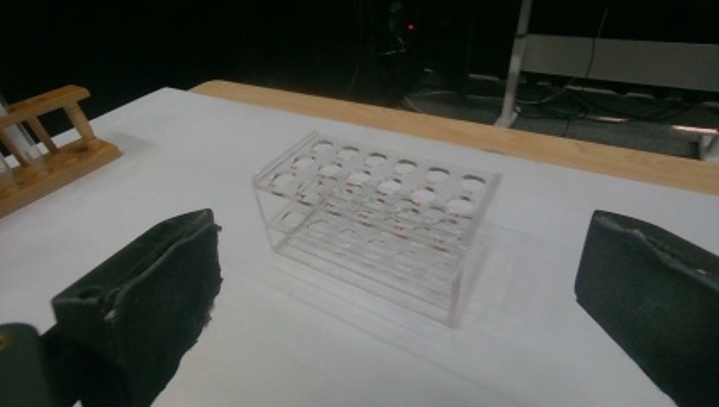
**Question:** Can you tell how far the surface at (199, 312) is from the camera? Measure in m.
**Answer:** 0.079 m

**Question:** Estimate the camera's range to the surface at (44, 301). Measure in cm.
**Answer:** 28.1 cm

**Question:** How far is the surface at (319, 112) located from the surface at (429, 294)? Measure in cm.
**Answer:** 37.1 cm

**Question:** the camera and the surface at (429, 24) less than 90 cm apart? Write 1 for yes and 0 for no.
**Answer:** 0

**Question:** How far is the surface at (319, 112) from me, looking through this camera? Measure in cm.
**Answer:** 55.2 cm

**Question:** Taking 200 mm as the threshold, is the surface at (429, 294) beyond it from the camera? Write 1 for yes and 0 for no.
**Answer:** 1

